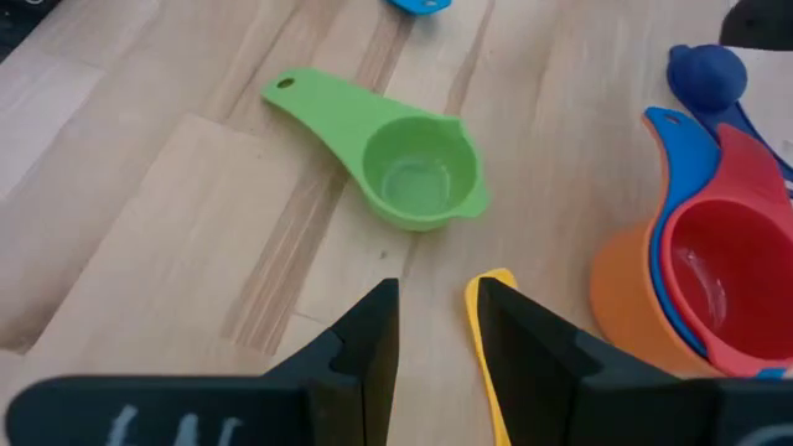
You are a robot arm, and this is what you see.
Does the red cup @ [721, 275] appear on the left or right relative to the tool tip? -> right
Forward distance along the gripper's axis, fingertips to the red cup @ [721, 275]? -> 0.087 m
